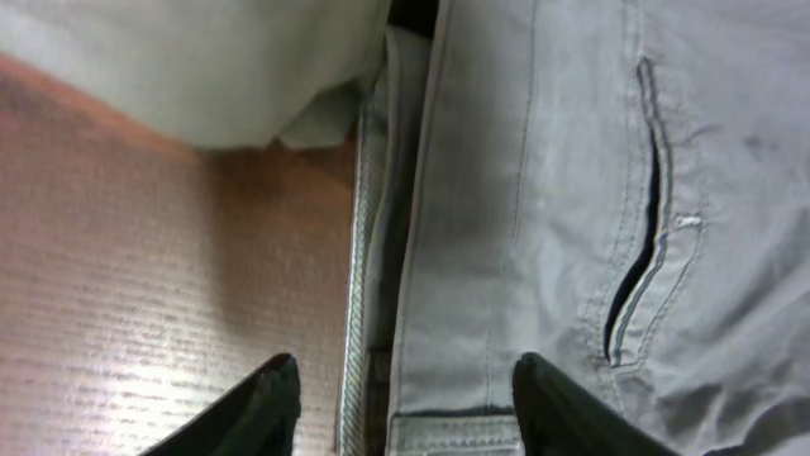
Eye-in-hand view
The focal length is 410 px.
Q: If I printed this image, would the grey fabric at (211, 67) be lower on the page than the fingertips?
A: no
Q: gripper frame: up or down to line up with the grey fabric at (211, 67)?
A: up
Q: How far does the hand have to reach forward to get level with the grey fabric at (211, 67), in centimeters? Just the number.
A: 4.8
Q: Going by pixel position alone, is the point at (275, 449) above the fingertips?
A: no
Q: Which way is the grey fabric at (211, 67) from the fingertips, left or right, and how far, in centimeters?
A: left by 5.2
